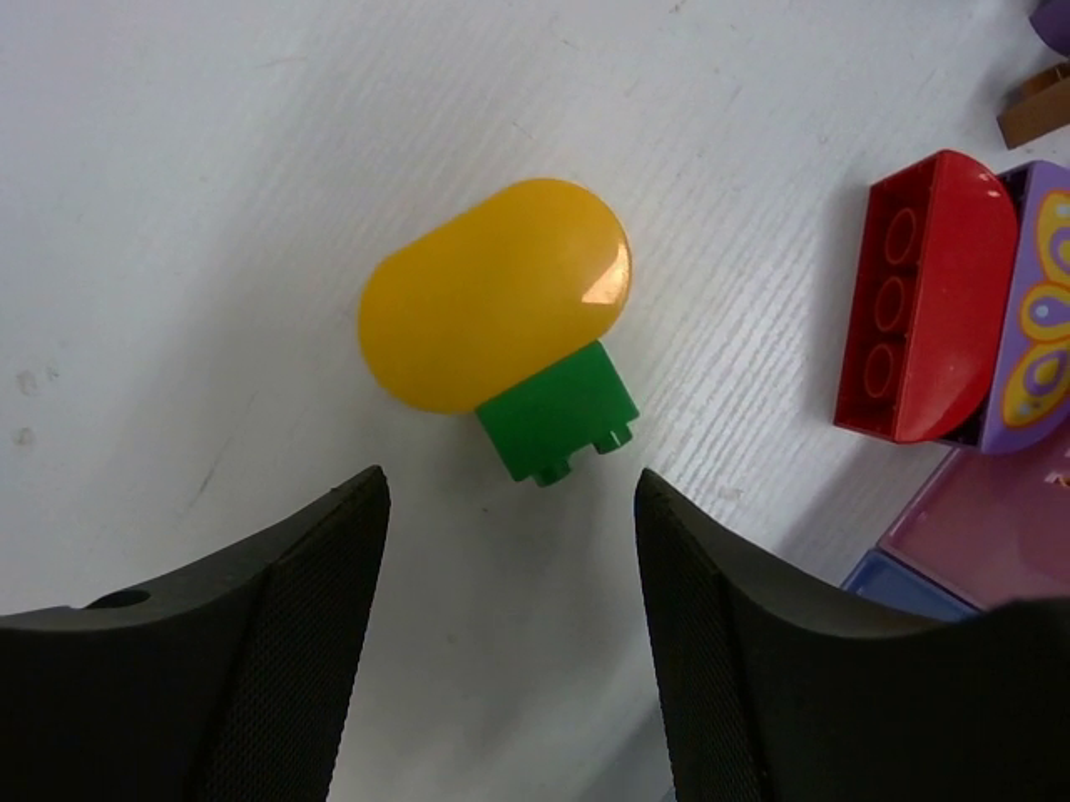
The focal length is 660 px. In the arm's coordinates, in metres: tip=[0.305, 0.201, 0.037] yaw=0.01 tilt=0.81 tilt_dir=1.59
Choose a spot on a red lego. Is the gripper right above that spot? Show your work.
Red lego: pixel (942, 221)
Spot straight below the gripper: (507, 483)
Error right in the picture ≈ 0.093 m
Error up in the picture ≈ 0.059 m
Picture right, in the arm's axes = (cos(yaw), sin(yaw)) = (cos(0.01), sin(0.01)) = (1.000, 0.010)
Picture up, in the arm's axes = (-sin(yaw), cos(yaw)) = (-0.010, 1.000)
Move = error right * picture right + error up * picture up = 0.093 * (1.000, 0.010) + 0.059 * (-0.010, 1.000) = (0.092, 0.060) m
New position = tip + move = (0.305, 0.201) + (0.092, 0.060) = (0.397, 0.261) m
Distance to move = sqrt(0.092^2 + 0.060^2) = 0.110 m
Lined up (within 0.02 m)? 0.110 >= 0.02, so no
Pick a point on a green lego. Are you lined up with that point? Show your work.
Green lego: pixel (574, 405)
Spot straight below the gripper: (507, 483)
Error right in the picture ≈ 0.014 m
Error up in the picture ≈ 0.018 m
Picture right, in the arm's axes = (cos(yaw), sin(yaw)) = (cos(0.01), sin(0.01)) = (1.000, 0.010)
Picture up, in the arm's axes = (-sin(yaw), cos(yaw)) = (-0.010, 1.000)
Move = error right * picture right + error up * picture up = 0.014 * (1.000, 0.010) + 0.018 * (-0.010, 1.000) = (0.014, 0.018) m
New position = tip + move = (0.305, 0.201) + (0.014, 0.018) = (0.319, 0.219) m
Distance to move = sqrt(0.014^2 + 0.018^2) = 0.023 m
Lined up (within 0.02 m)? 0.023 >= 0.02, so no
